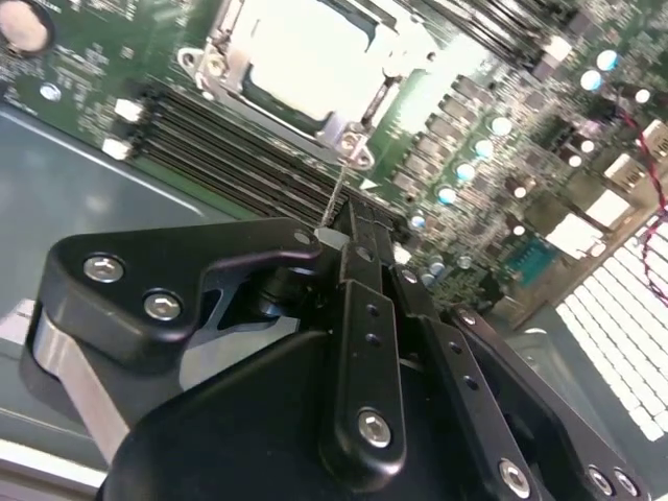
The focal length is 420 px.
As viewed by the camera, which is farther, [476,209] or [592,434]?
[476,209]

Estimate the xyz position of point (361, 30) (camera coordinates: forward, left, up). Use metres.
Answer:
(0.174, -0.013, 0.092)

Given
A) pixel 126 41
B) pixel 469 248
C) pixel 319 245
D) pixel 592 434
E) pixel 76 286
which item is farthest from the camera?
pixel 469 248

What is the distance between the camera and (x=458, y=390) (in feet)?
0.257

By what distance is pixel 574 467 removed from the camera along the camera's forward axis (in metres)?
0.078

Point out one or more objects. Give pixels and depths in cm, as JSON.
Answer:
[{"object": "thin locking lever", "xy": [338, 183], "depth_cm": 21.3}, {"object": "chip", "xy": [303, 47], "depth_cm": 17.6}]

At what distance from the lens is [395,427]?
6.4 centimetres

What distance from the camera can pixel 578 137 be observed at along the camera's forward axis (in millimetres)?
194

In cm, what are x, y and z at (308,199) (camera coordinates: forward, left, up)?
(21.9, 1.2, 2.6)

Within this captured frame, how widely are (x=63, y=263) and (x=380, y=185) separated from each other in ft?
0.548

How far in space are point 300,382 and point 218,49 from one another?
0.159 m

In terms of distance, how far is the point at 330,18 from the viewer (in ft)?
0.560

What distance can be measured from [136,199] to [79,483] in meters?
0.169

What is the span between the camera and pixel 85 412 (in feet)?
0.223

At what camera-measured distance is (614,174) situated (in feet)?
0.638

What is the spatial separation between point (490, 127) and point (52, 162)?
215 millimetres

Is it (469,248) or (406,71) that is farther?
(469,248)

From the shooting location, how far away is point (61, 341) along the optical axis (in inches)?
2.72
